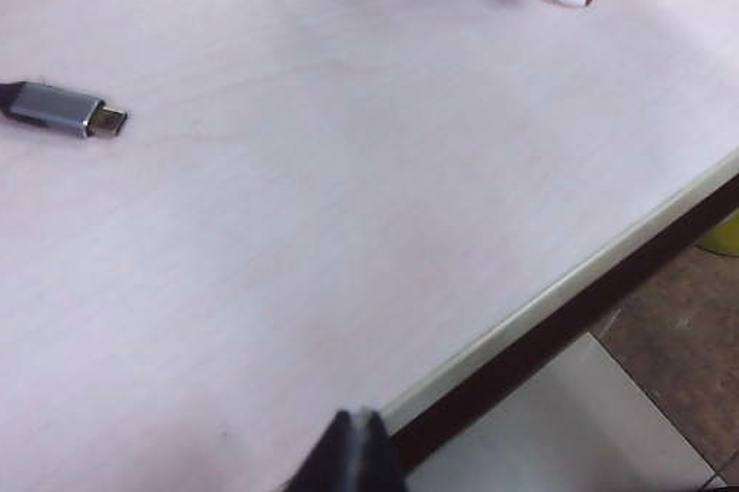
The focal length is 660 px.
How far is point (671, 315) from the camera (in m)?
0.942
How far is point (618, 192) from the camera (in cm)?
17.6
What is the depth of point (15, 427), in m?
0.136
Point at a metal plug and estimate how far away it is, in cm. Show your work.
Position in the image: (57, 106)
Endpoints: (31, 123), (41, 84)
Apparent size = sqrt((41 - 31)^2 + (123 - 84)^2) = 40 px
True size ≈ 1.1 cm
Distance from the camera = focal length * true size / apparent size = 660 * 1.1 / 40 = 18.2 cm
